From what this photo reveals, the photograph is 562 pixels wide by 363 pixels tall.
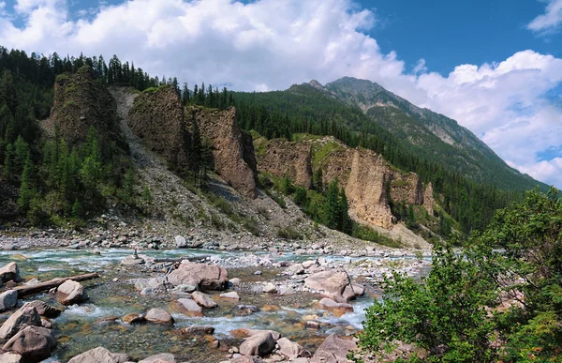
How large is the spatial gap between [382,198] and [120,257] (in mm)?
61792

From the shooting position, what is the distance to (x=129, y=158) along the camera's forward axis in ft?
173

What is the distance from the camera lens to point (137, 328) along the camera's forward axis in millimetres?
12180

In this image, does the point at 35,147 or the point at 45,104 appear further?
the point at 45,104

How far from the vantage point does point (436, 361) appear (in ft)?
21.0

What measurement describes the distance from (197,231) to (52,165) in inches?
737

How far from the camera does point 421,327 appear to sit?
6.86 m

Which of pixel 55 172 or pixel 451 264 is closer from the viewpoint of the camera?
pixel 451 264

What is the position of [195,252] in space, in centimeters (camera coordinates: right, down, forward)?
(-883, 734, 3281)

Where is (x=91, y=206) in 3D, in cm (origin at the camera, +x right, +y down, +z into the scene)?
(-2191, 292, 3678)

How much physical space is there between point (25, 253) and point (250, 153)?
152 feet

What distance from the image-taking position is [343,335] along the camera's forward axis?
13180mm

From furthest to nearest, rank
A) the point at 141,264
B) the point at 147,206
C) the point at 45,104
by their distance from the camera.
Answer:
the point at 45,104 > the point at 147,206 > the point at 141,264

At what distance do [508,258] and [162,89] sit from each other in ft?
215

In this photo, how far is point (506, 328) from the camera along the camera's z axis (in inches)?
316

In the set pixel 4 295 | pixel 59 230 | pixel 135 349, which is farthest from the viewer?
pixel 59 230

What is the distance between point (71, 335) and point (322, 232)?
4865cm

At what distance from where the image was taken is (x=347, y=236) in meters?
58.8

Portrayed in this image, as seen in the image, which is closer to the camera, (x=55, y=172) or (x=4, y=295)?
(x=4, y=295)

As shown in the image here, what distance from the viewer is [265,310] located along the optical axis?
1590cm

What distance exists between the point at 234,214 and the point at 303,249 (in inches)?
486

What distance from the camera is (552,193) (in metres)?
9.59

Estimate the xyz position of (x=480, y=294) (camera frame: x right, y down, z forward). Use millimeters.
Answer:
(4564, 2599, 7301)
